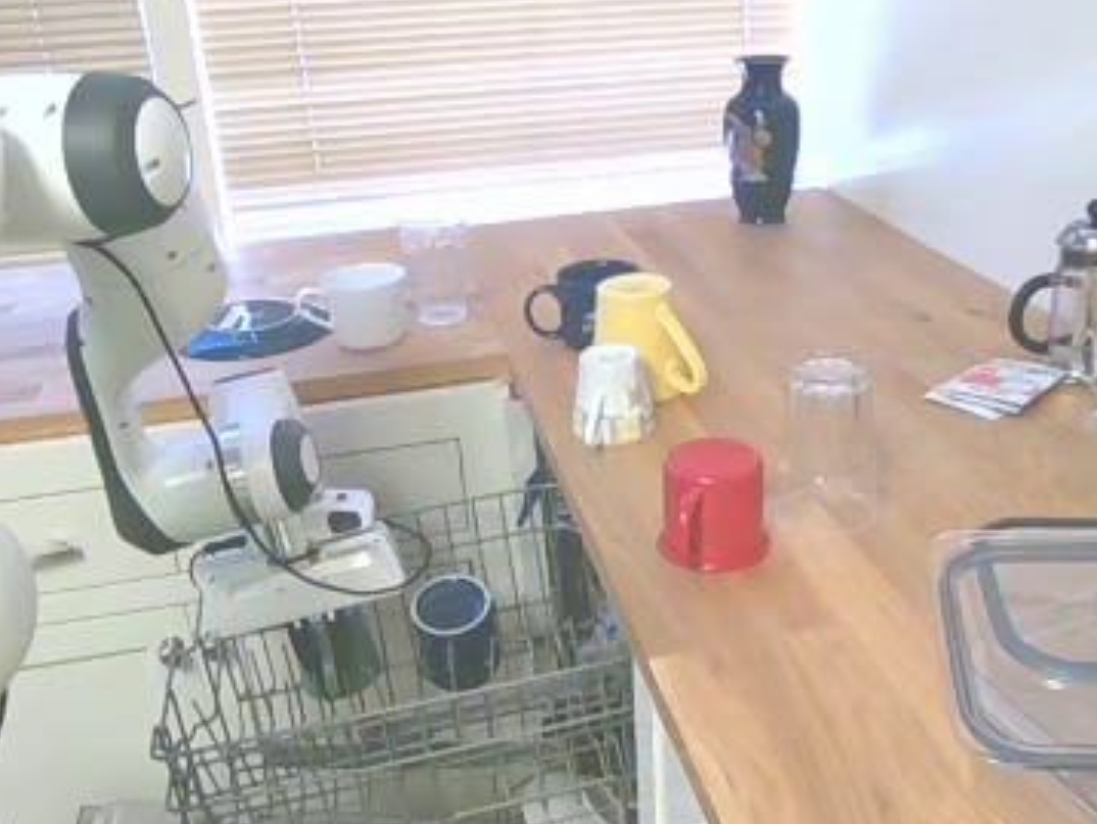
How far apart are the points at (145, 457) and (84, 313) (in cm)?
15.7
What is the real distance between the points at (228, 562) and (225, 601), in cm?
4.1
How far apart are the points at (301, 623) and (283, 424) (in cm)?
24.6
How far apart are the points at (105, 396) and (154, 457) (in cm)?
10.3
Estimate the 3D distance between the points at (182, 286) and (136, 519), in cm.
25.1
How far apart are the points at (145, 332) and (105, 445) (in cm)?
13.6
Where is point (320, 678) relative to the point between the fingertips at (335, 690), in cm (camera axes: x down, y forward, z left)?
-1.7, -1.7, 1.2
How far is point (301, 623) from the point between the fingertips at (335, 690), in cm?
8.7
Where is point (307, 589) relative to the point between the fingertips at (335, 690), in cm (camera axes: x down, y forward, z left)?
-11.2, -4.7, 1.8
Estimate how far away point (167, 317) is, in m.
0.904
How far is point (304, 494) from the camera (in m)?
1.078
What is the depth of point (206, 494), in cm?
104.1
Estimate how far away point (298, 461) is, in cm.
106.5
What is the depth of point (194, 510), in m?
1.042
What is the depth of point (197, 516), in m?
1.045
